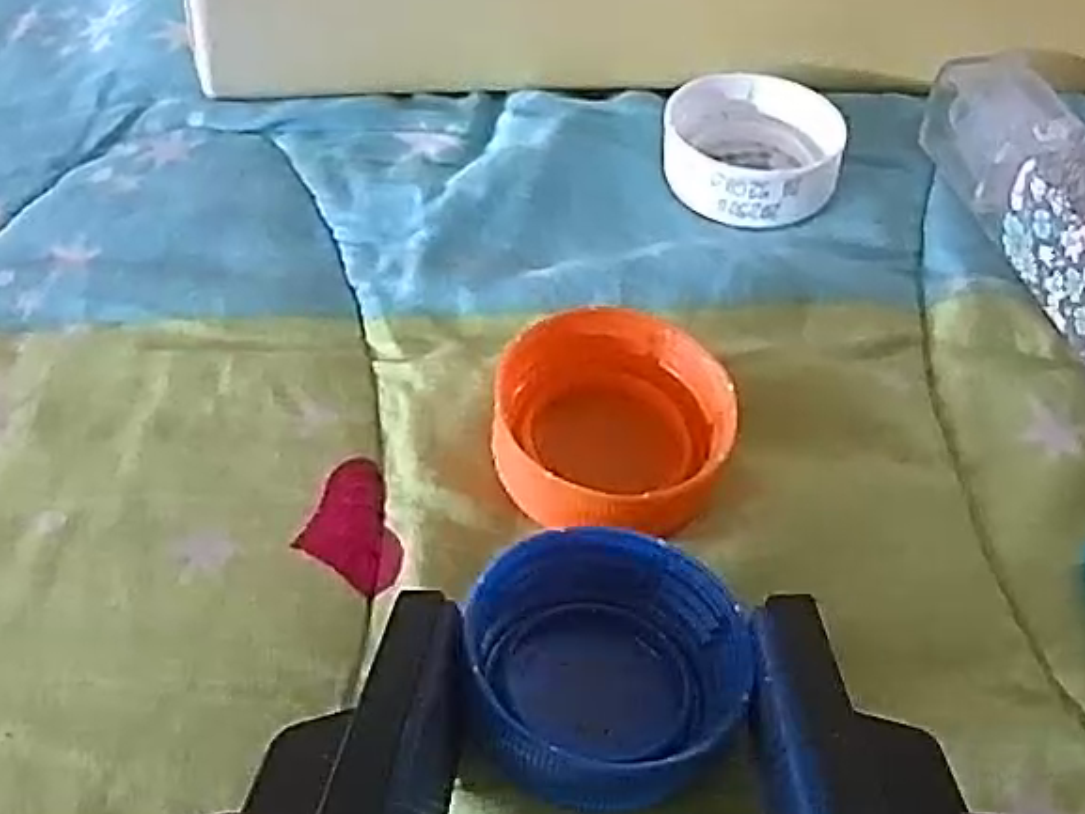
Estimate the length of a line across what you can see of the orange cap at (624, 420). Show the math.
Actual size ≈ 3.0 cm
Opposite edges: (494, 412), (736, 428)
Apparent size = √((736 − 494)² + (428 − 412)²) = 243 px
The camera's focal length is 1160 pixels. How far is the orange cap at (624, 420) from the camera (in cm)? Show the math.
Depth = focal length × actual size ÷ apparent size = 1160 × 3.0 ÷ 243 = 14.3 cm
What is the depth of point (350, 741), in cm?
9.3
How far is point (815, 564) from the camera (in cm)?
14.2
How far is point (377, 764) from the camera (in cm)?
9.0
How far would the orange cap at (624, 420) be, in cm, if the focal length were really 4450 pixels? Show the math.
Depth = focal length × actual size ÷ apparent size = 4450 × 3.0 ÷ 243 = 54.9 cm
